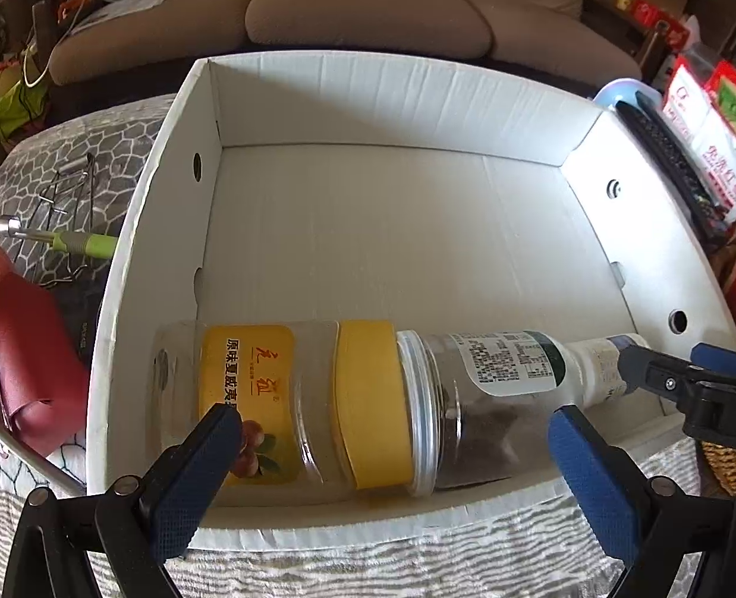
Find a white cardboard box. Give the pixel, then the depth in millimetres.
[160, 169], 170mm
Find the distance between the white pill bottle and the camera.
202mm
What's the depth to the point at [420, 239]?
290mm
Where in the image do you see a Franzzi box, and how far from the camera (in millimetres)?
not in this picture
Which would the camera see as farther away: the point at [405, 323] or the point at [451, 558]?
the point at [405, 323]
